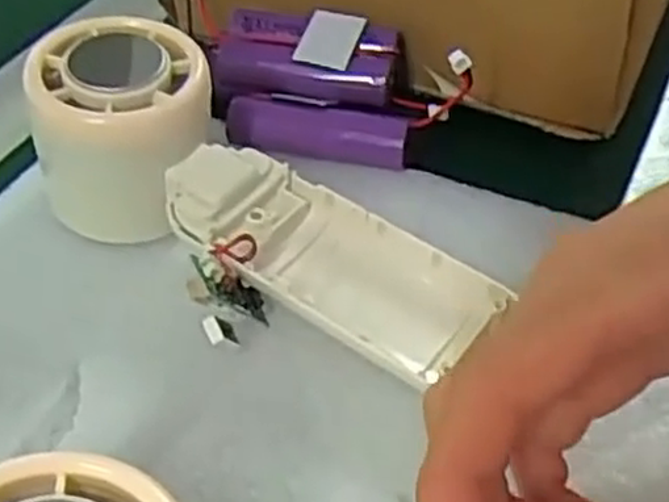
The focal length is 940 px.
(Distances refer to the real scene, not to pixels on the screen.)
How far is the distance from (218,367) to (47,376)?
0.049m

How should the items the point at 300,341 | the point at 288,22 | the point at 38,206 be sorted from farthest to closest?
the point at 288,22 → the point at 38,206 → the point at 300,341

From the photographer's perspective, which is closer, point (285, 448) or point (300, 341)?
point (285, 448)

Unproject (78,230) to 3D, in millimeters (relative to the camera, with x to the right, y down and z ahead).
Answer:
(-84, -7, 312)

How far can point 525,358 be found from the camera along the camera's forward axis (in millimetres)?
175

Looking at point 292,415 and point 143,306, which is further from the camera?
point 143,306

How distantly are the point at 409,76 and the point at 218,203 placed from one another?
12.0 centimetres

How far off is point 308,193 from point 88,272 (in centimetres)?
7.4

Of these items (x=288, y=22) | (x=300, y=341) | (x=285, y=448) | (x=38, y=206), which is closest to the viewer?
(x=285, y=448)

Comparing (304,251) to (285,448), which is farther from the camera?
(304,251)

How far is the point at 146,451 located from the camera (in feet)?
0.842

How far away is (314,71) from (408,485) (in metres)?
0.162

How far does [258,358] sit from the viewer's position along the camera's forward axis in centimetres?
27.8

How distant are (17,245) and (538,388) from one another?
193mm

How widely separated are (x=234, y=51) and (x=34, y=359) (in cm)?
14.1

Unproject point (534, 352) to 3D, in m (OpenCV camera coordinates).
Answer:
(0.037, 0.019, 0.175)

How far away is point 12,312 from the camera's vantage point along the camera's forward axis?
29.0 centimetres

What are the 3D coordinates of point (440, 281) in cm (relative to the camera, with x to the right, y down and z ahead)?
(3.2, 0.9, 28.1)

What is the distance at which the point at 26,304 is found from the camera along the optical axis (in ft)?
0.959

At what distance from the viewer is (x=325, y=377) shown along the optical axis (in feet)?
0.898

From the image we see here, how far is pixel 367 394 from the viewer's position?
10.60 inches

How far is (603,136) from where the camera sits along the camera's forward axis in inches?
14.18

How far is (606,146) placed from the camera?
361mm
